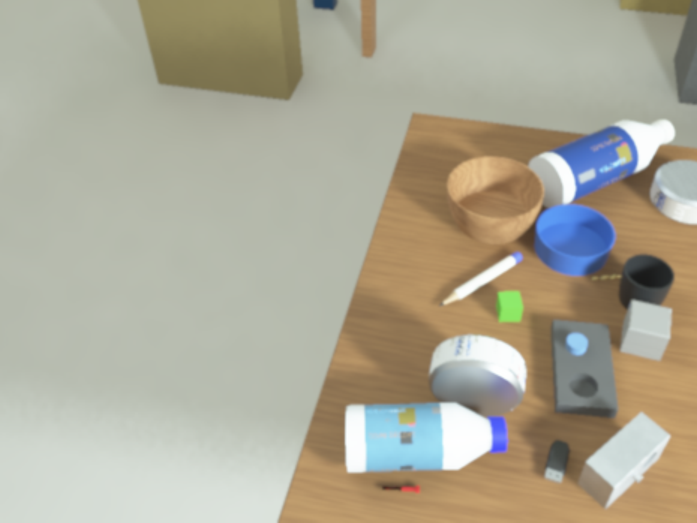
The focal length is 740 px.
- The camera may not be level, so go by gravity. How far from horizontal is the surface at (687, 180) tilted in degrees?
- 0 deg
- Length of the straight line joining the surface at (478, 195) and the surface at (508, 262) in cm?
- 11.8 cm
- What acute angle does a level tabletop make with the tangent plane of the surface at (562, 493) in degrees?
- 0 deg
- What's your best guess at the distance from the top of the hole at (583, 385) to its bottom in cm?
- 1.1 cm
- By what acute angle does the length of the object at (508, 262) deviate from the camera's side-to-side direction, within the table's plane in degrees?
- 36 deg
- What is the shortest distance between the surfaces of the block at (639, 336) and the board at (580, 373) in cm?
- 1.3 cm
